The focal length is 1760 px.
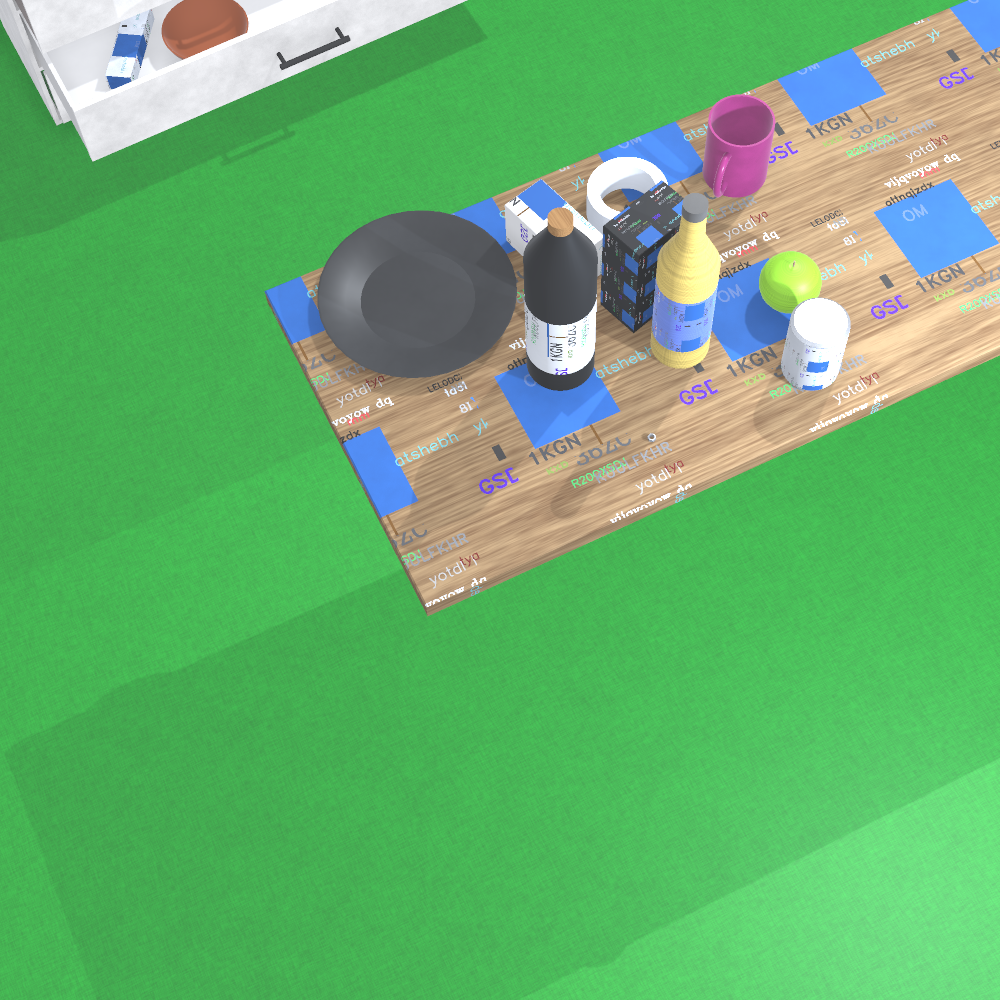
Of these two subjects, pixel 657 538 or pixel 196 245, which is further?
pixel 196 245

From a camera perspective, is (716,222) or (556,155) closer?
(716,222)

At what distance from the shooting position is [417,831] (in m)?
2.700

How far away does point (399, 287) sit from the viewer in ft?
7.657

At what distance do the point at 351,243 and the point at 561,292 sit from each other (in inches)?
16.16

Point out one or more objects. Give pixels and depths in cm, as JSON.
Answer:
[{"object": "bottle", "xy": [560, 303], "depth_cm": 207.9}, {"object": "can", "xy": [815, 343], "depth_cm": 215.2}]

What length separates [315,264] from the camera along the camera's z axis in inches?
125.31

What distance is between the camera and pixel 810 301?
85.78 inches

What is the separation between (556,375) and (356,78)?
4.480 ft

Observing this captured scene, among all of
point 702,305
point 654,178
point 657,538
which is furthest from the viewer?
point 657,538

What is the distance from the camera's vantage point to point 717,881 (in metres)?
2.650

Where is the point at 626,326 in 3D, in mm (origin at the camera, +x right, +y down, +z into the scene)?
(165, -226, 2298)

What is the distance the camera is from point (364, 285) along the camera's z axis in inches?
92.01

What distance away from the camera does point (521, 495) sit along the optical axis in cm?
219.2

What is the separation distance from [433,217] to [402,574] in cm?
73.5

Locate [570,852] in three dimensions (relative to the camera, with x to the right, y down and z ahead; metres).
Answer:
(0.107, 0.535, 2.678)

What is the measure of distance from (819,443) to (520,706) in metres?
0.690

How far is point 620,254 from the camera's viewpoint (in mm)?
2175
